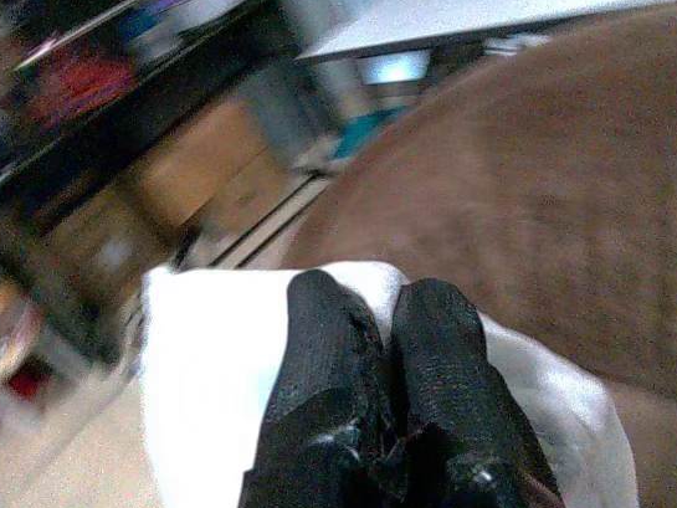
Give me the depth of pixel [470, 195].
55.7 cm.
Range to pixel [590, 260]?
It's 51.4 cm away.
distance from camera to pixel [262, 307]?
Depth: 10.4 cm.
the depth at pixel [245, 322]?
Somewhere near 10.5 cm.
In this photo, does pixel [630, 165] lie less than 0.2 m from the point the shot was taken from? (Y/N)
N
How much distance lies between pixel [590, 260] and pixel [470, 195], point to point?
roughly 13.9 cm
